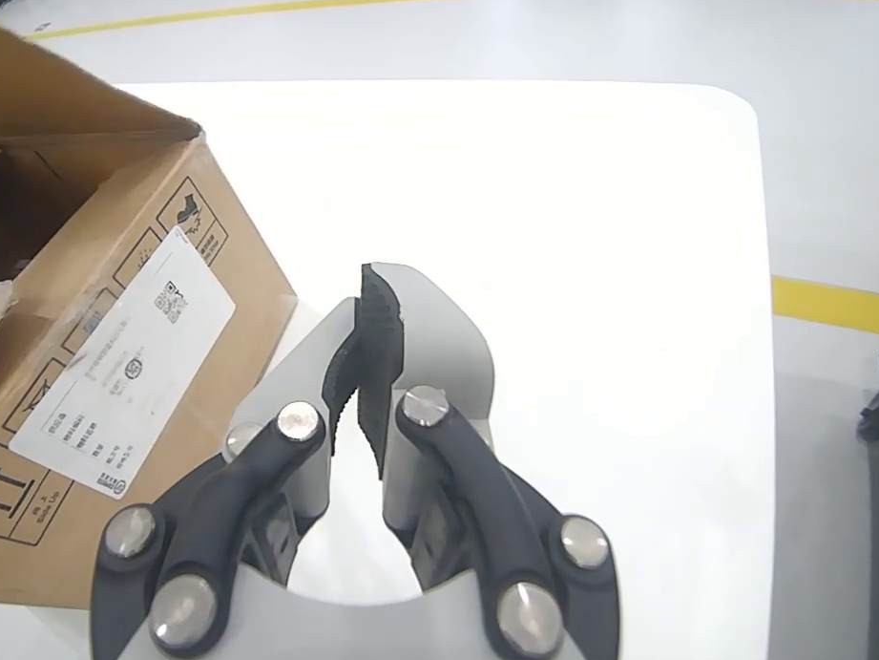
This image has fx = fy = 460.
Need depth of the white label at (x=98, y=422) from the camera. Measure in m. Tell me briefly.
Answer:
From where the picture was taken, the white label at (x=98, y=422) is about 0.218 metres away.
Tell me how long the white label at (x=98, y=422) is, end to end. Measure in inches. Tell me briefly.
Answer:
The actual length of the white label at (x=98, y=422) is close to 4.9 inches.
